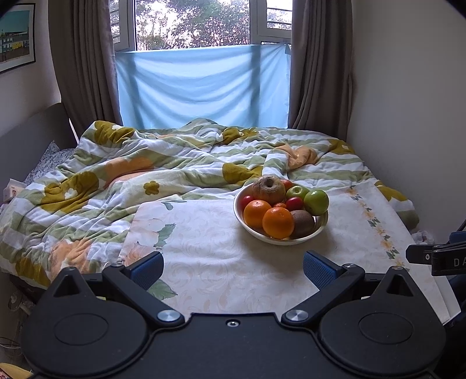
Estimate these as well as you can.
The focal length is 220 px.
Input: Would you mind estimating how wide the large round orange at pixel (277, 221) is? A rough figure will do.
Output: 2 inches
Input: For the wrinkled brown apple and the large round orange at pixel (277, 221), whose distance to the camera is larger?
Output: the wrinkled brown apple
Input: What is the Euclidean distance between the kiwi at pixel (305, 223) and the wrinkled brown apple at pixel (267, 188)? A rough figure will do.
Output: 4 inches
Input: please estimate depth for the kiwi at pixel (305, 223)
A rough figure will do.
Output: 16 inches
